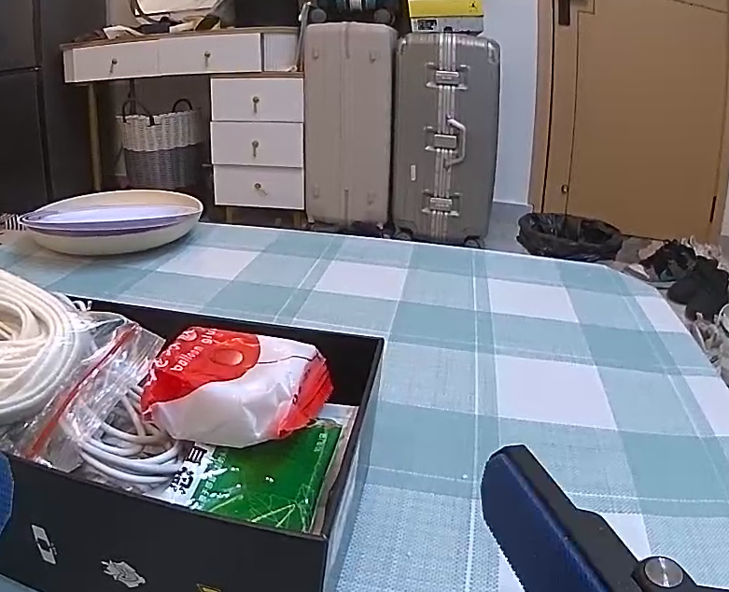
[INFO] the surface at (232, 138) rearward offset from the surface at (20, 566): 1.79 meters
[INFO] the surface at (471, 227) rearward offset from the surface at (176, 231): 1.38 meters
[INFO] the surface at (404, 6) range from camera: 1.79 meters
[INFO] depth to the surface at (294, 52): 1.85 meters
